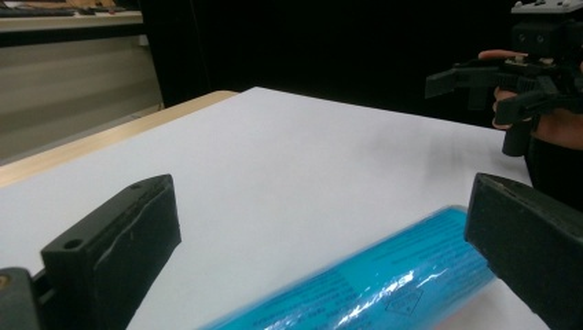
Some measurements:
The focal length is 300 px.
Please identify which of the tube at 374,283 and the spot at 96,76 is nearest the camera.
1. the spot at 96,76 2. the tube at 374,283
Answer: 2
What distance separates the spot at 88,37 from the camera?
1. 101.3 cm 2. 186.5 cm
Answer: 1
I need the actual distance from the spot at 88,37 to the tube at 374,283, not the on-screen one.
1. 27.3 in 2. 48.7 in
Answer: 2
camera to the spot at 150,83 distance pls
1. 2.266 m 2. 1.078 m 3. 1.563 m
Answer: 3
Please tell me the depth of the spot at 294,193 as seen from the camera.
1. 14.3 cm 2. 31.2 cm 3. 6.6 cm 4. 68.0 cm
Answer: 2
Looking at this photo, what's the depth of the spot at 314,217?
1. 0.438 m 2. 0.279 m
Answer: 2
